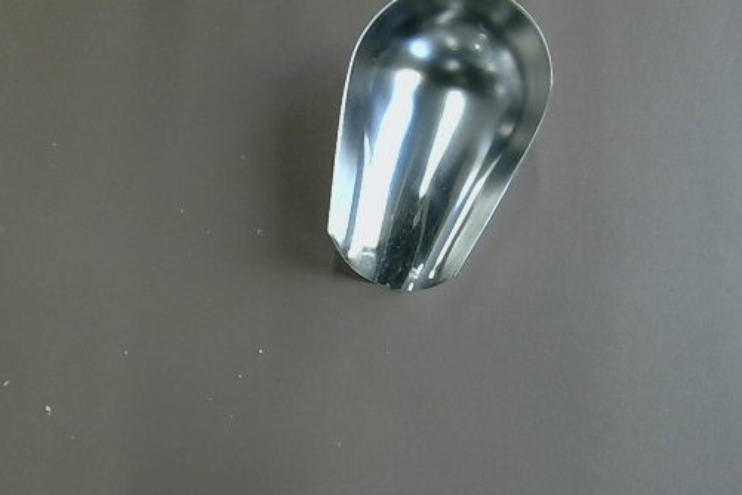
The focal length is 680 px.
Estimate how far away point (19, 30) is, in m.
0.389
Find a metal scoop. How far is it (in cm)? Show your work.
Pixel: (448, 88)
Edges: (348, 73), (527, 145)
Apparent size = √((527 - 348)² + (145 - 73)²) = 193 px
Actual size ≈ 9.3 cm
Distance = focal length · actual size / apparent size = 680 · 9.3 / 193 = 32.8 cm
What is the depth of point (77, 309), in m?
0.360
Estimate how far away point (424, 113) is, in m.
0.347
